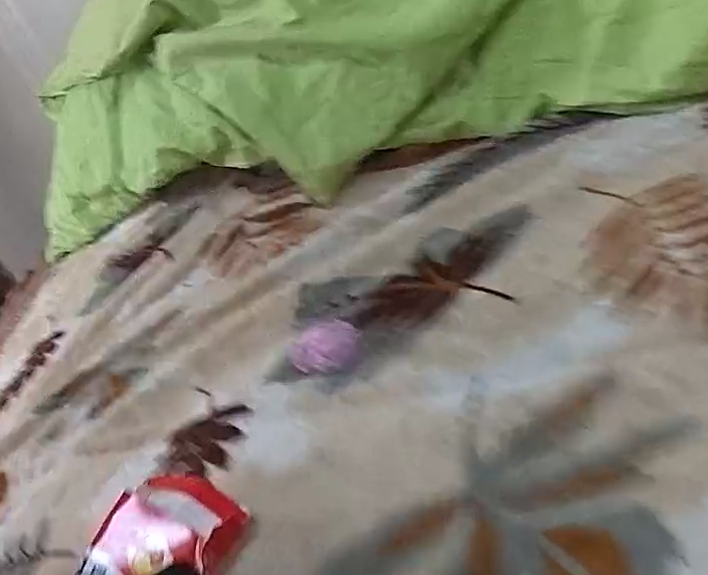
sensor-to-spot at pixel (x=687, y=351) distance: 25.6 centimetres
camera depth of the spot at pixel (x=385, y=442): 29.7 centimetres
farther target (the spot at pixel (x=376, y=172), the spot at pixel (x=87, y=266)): the spot at pixel (x=87, y=266)
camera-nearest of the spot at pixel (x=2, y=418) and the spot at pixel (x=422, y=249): the spot at pixel (x=422, y=249)
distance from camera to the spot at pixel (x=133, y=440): 39.2 centimetres
